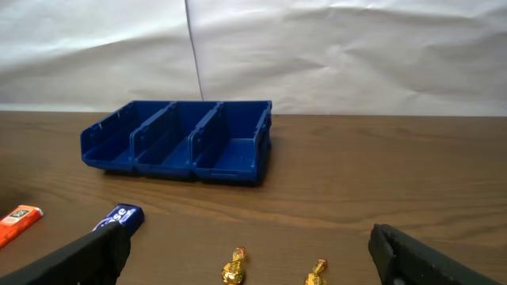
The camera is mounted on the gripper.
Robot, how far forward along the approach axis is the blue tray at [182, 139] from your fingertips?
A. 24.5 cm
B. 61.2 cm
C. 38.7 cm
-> C
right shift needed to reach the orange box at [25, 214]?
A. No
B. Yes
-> A
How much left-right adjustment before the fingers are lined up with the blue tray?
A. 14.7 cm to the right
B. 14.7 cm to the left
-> B
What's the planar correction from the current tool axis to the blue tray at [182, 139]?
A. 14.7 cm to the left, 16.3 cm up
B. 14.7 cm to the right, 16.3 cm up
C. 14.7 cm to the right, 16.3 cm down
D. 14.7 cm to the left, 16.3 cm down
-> D
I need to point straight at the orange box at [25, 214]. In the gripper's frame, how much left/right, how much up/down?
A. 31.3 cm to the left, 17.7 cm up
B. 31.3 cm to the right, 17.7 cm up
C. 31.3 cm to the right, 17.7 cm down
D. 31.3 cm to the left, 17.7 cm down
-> D
